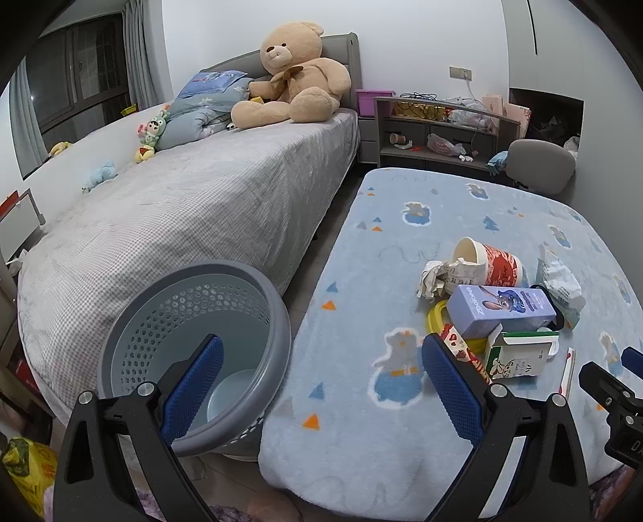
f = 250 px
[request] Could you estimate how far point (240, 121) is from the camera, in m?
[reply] Approximately 1.08 metres.
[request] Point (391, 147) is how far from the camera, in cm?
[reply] Depth: 125 centimetres.
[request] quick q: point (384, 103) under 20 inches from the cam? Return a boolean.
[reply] false
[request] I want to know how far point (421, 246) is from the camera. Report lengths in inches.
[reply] 14 inches from the camera.
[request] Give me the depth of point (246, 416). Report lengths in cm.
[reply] It's 17 centimetres away.
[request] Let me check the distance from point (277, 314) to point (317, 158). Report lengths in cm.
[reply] Around 81 centimetres, point to point.
